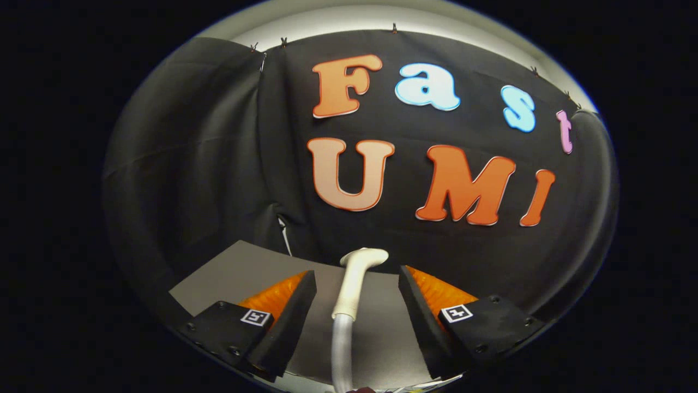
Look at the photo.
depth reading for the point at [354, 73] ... 0.565 metres
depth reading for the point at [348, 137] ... 0.671 metres
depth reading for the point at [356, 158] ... 0.689 metres
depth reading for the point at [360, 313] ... 0.264 metres
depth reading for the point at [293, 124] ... 0.732 metres
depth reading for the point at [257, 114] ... 0.698 metres
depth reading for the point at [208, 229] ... 0.541 metres
